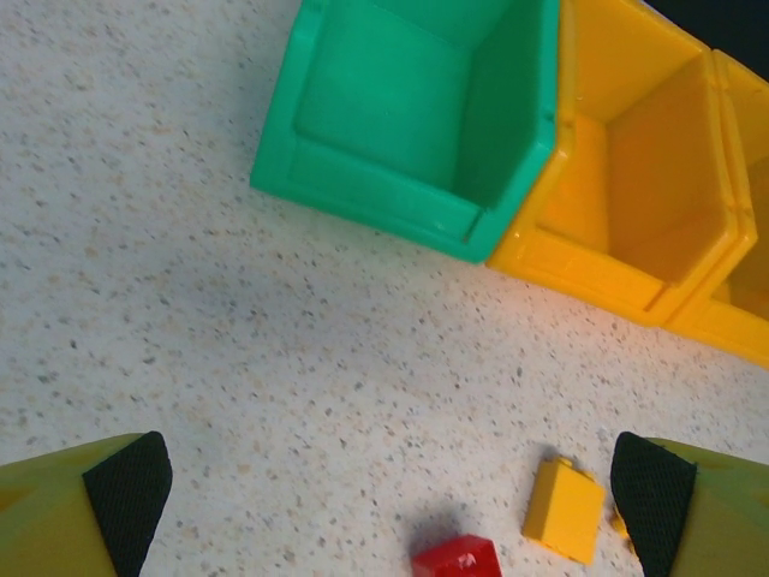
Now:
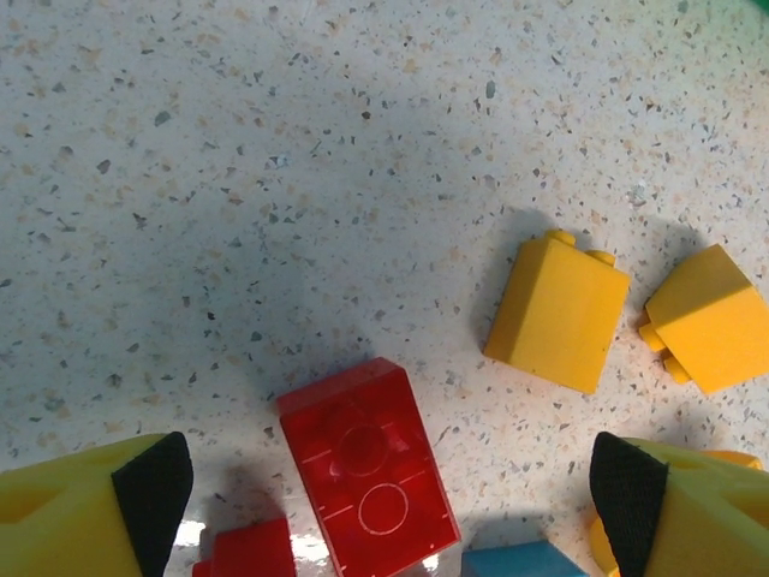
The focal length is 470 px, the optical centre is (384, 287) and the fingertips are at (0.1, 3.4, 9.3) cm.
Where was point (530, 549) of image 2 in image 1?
out of view
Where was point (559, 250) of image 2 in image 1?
[564, 470]
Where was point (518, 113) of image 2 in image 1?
[534, 385]
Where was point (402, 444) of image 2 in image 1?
out of view
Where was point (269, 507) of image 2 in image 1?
out of view
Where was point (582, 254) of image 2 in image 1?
[576, 472]
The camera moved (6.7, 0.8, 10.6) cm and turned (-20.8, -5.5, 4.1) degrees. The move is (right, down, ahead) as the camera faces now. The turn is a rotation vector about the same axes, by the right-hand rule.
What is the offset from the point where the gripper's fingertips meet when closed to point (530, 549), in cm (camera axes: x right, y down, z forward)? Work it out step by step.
Match in image 1: out of view, so can't triangulate
Estimated depth: about 14.6 cm
Right of the camera: about 4.6 cm
Down from the camera: about 8.3 cm
From the fingertips = (right, down, depth) - fingertips = (4.6, 8.3, 14.6) - (0.1, 3.4, 9.3) = (4.5, 4.9, 5.3) cm
Between the fingers? no
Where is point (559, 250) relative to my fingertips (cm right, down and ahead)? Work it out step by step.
Match in image 1: (564, 470)
Lens distortion: small
With the camera's turn undone = (564, 470) rotated by (20.8, 5.5, -4.1) degrees = (611, 280)
Disparity in x = 611 - 559 = 52 px
Pixels from centre = 611 - 384 = 227 px
Depth = (focal length * move right - pixels from centre * move ahead) / disparity = (470 * 6.7 - 227 * 10.6) / 52 = (3149 - 2406.2) / 52 = 742.8 / 52 = 14.3 cm
Right of the camera = (x - centre x) * depth / focal length = (559 - 384) * 14.3 / 470 = 5.3 cm
Down from the camera = (y - centre y) * depth / focal length = (250 - 287) * 14.3 / 470 = -1.1 cm
From the fingertips = (right, down, depth) - fingertips = (5.3, -1.1, 14.3) - (0.1, 3.4, 9.3) = (5.2, -4.5, 5.0) cm
Between the fingers? no
